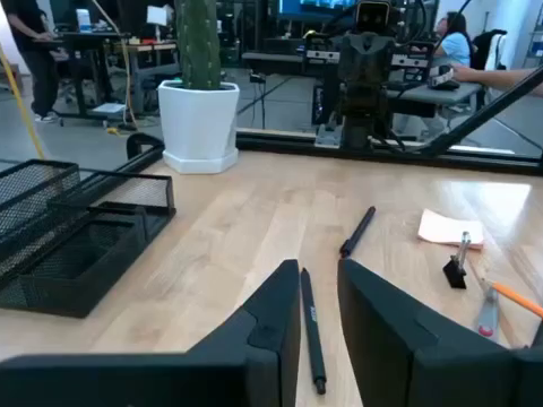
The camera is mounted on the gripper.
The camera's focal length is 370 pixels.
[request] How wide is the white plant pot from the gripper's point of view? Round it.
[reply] approximately 0.12 m
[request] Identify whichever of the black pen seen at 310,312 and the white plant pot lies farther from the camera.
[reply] the white plant pot
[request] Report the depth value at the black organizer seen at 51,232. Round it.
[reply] approximately 0.36 m
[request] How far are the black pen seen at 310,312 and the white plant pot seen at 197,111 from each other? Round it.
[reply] approximately 0.38 m
